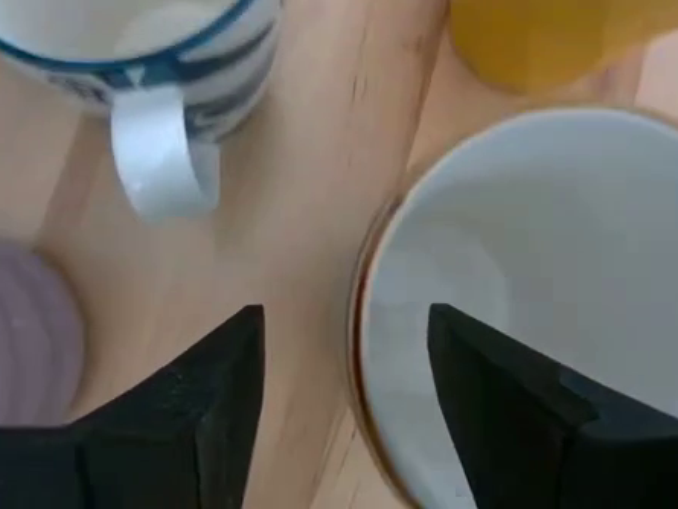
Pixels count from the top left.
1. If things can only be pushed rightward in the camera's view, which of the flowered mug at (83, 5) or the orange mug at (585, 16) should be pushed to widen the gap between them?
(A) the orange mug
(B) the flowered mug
A
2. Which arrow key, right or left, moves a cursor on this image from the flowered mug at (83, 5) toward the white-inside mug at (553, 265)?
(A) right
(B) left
A
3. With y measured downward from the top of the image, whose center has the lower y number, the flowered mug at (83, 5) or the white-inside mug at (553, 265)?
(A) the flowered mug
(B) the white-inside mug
A
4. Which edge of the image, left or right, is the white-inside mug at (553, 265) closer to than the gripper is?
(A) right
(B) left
A
